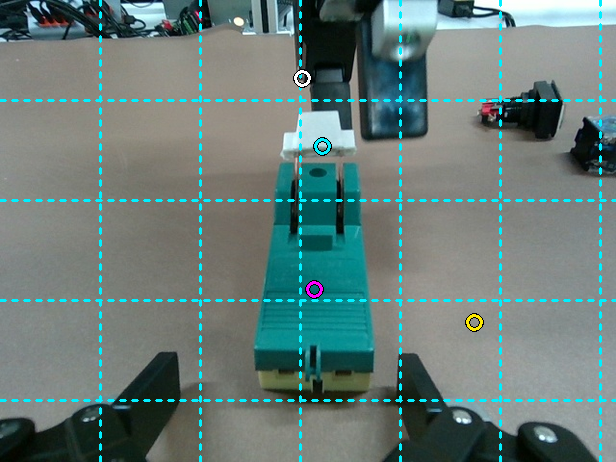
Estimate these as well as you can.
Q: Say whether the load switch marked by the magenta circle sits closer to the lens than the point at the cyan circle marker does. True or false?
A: True
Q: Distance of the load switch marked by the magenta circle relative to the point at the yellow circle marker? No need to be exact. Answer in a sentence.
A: The Euclidean distance from the point at the yellow circle marker to the load switch marked by the magenta circle measures 8 cm.
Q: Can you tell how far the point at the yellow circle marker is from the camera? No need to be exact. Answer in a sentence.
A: Relative to the camera, the point at the yellow circle marker sits at a depth of 17 cm.
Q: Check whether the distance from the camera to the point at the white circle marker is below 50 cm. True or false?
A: True
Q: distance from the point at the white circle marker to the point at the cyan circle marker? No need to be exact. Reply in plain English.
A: Straight-line distance, the point at the white circle marker to the point at the cyan circle marker: 6 cm.
